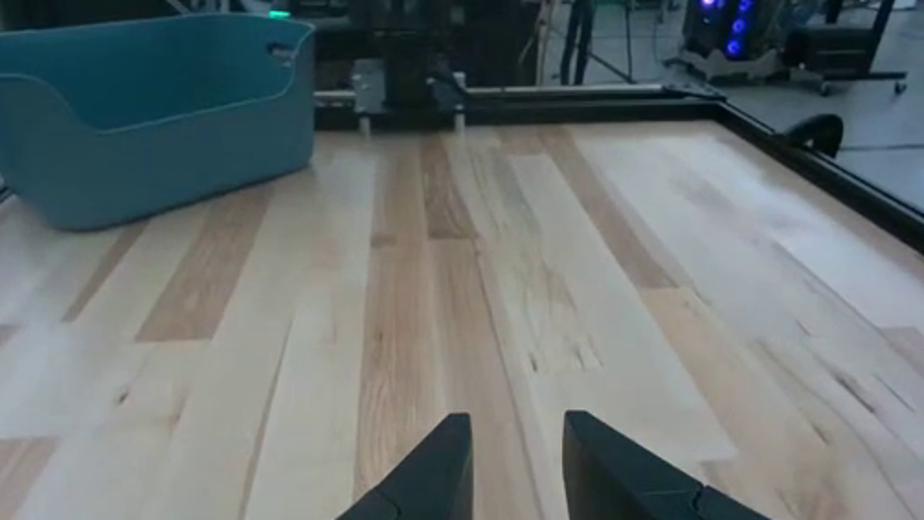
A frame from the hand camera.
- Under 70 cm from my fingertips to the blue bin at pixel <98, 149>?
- yes
